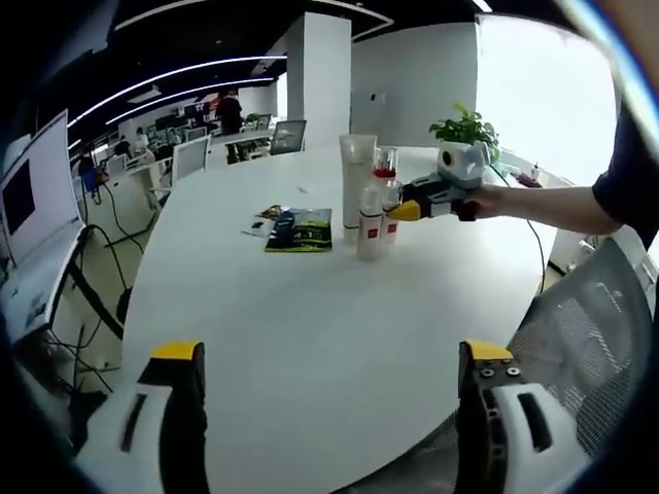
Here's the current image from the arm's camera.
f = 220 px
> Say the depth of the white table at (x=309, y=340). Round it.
Maybe 0.23 meters.
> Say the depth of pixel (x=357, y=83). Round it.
Maybe 3.03 meters.
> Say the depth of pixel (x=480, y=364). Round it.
Maybe 0.07 meters.
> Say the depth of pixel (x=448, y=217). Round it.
Maybe 0.48 meters.
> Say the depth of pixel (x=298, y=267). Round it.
Maybe 0.33 meters.
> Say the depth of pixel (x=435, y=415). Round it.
Maybe 0.15 meters.
